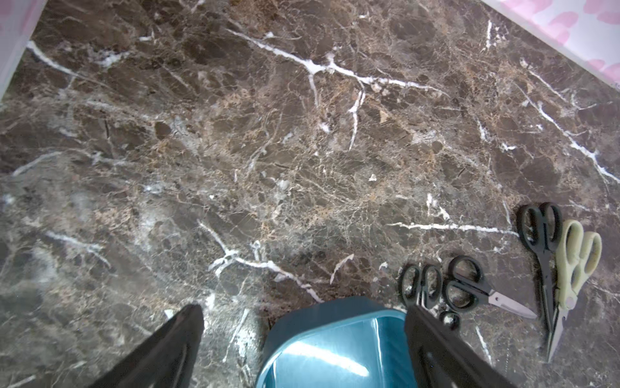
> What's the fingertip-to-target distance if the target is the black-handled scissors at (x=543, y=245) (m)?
0.403
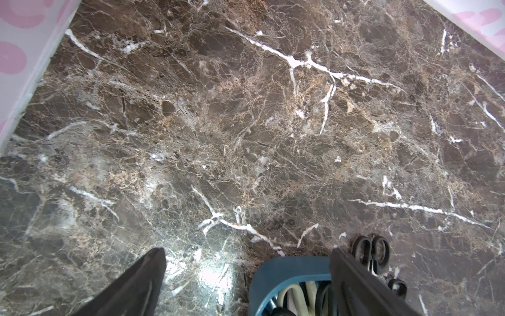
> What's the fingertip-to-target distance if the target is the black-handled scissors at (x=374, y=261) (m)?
0.261
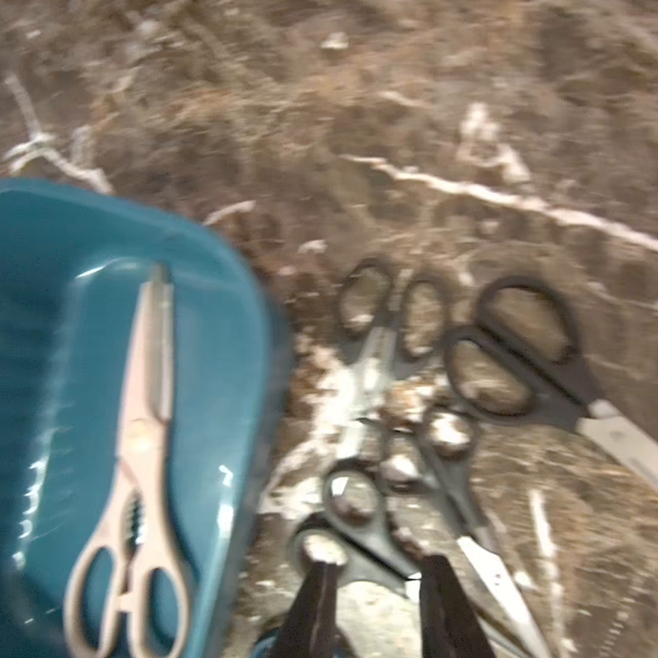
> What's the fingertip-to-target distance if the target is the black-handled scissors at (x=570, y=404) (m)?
0.136
